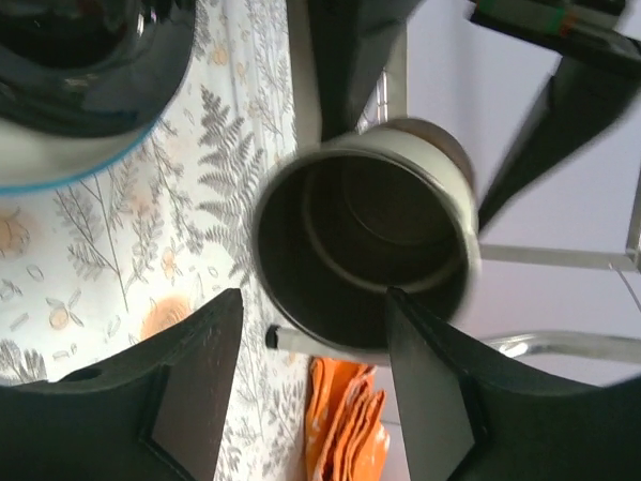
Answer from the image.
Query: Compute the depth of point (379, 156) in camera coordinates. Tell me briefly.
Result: Somewhere near 13.2 cm.
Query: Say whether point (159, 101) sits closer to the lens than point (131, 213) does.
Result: Yes.
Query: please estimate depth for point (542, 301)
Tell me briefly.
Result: 65.7 cm.
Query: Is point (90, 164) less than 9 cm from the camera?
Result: No.
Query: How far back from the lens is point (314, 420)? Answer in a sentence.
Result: The camera is 48.2 cm from point (314, 420).
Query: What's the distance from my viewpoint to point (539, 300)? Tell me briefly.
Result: Approximately 65.8 cm.
